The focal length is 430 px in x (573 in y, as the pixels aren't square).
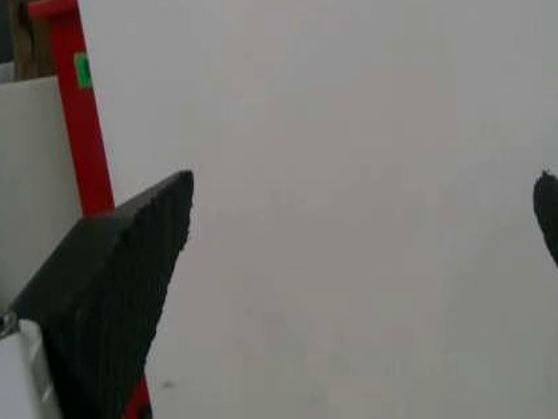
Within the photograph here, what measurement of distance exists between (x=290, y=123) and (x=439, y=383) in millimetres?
301

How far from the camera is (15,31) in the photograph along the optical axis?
0.873 meters

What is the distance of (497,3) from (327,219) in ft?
0.811

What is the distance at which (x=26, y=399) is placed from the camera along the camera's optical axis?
0.216ft

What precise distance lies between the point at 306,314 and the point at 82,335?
1.547ft

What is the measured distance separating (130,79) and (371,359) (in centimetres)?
38.4

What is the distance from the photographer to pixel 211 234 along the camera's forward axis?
542mm

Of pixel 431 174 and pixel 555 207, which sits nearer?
pixel 555 207

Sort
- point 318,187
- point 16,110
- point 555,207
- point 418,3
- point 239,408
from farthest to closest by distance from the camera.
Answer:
point 16,110 > point 239,408 > point 318,187 > point 418,3 > point 555,207

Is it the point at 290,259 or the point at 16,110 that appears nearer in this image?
the point at 290,259

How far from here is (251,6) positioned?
18.01 inches

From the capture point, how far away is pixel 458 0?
404 mm

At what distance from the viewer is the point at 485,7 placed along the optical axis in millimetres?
399

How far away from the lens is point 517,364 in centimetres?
48.7

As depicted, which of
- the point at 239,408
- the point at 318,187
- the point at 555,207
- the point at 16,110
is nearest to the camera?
the point at 555,207

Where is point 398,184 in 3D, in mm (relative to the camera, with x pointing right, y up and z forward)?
(134, 20, 467)

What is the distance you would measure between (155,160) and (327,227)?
21.5 cm

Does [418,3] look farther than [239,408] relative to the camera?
No

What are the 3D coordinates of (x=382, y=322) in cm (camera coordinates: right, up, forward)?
(12.8, -10.3, 51.6)

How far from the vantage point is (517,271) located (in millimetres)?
458

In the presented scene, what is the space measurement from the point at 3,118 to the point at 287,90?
56.5 cm

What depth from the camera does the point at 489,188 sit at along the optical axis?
443 mm

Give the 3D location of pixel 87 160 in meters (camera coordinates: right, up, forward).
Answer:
(-0.302, 0.059, 0.722)
